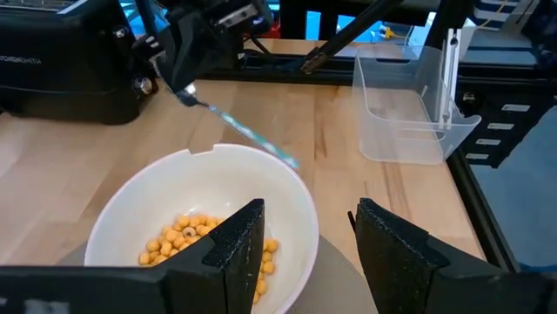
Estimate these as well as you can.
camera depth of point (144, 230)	269 millimeters
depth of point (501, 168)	1490 millimeters
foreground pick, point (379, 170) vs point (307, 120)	point (379, 170)
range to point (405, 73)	487 millimeters
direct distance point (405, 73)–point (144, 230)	464 millimeters
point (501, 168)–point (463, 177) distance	1453 millimeters
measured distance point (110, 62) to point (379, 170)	410 millimeters
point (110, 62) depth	398 millimeters
